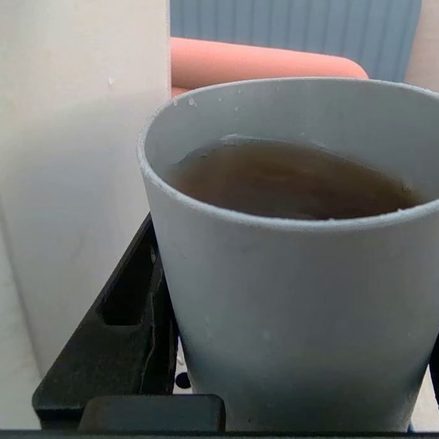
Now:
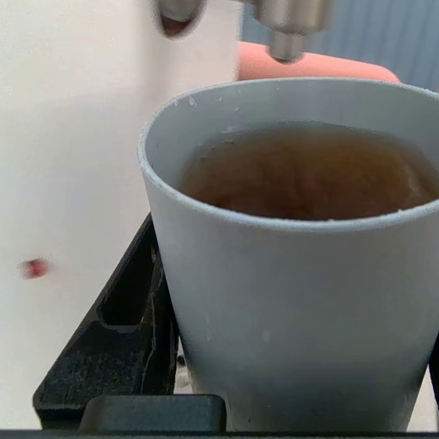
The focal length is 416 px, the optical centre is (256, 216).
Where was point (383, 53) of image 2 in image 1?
[346, 44]
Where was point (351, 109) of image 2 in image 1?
moved
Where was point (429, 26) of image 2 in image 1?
[391, 14]
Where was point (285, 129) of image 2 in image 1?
moved
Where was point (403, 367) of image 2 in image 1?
on the gripper
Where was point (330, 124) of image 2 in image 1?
moved
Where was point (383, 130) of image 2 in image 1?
moved
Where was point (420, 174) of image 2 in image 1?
moved
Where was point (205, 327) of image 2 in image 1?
on the gripper
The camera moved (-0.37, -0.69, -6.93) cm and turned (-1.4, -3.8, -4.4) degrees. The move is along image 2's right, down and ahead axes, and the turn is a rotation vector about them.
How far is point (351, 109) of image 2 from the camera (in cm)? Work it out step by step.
Same point in image 1: it moved, so can't triangulate
Depth ≈ 10.8 cm
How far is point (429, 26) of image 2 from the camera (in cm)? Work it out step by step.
Same point in image 1: (391, 14)
Lens distortion: small
With the camera's turn undone = (391, 14) rotated by (1.4, 3.8, 4.4) degrees = (440, 8)
Shift in y = 8 - 26 = -18 px
Pixels from centre = 8 - 216 = -208 px
Depth = (focal length · move down - pixels from centre · move ahead) / shift = (416 · (-0.69) - (-208) · (-6.93)) / (-18) = (-287.04 - 1441.44) / (-18) = -1728.48 / (-18) = 96.0 cm
